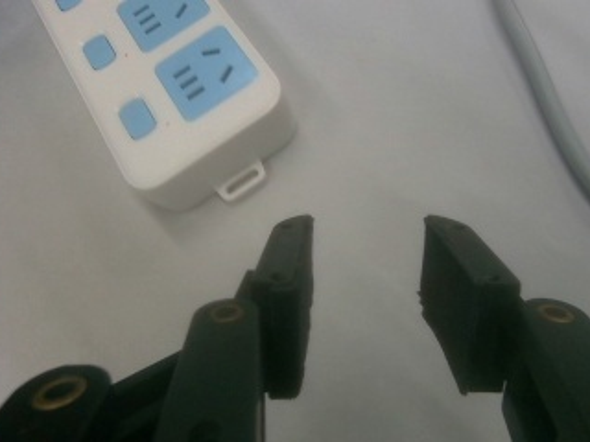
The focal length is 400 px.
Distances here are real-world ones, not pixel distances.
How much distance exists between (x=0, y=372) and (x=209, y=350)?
0.539 feet

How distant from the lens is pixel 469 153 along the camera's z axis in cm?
15.8

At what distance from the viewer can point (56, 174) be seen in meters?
0.203

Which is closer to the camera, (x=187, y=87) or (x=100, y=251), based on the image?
(x=187, y=87)

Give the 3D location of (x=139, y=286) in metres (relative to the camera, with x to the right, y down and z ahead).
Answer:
(-0.065, 0.027, 0.175)

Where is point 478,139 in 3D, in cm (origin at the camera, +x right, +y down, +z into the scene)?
(7.6, -3.4, 15.9)

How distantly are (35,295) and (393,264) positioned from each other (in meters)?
0.155

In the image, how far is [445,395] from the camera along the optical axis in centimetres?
13.6

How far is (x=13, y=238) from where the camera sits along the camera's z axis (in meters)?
0.197

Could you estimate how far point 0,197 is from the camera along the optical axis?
20.5cm

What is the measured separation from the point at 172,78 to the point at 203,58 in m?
0.015

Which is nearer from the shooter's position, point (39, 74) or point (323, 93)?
point (323, 93)

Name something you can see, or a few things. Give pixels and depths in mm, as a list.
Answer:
- strip (165, 102): 164 mm

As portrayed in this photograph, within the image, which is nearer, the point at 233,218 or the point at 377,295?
the point at 377,295

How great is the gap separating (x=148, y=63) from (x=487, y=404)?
0.185 metres

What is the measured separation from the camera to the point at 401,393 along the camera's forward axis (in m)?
0.139

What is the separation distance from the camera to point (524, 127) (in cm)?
15.6

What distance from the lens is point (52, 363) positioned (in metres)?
0.173
